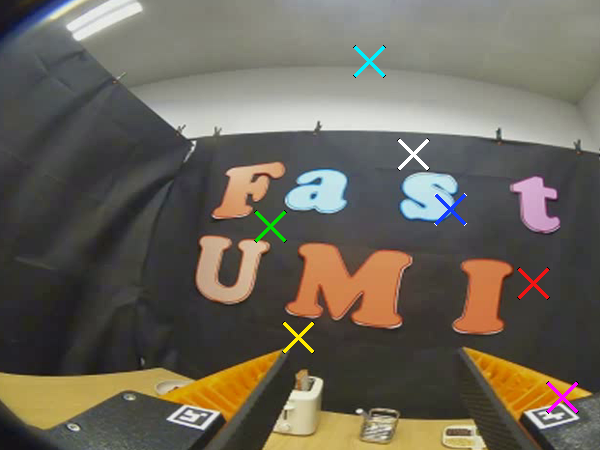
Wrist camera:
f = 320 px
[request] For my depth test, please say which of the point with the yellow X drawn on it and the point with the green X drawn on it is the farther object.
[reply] the point with the green X drawn on it
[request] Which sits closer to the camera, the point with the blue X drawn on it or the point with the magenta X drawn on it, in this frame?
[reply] the point with the magenta X drawn on it
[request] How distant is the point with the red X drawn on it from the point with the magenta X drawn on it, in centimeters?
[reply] 101.8cm
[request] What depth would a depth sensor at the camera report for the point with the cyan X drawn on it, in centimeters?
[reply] 192.4cm
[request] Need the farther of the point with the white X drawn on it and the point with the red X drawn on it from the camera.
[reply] the point with the white X drawn on it
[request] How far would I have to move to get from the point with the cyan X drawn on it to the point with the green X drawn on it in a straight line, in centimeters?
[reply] 164.1cm
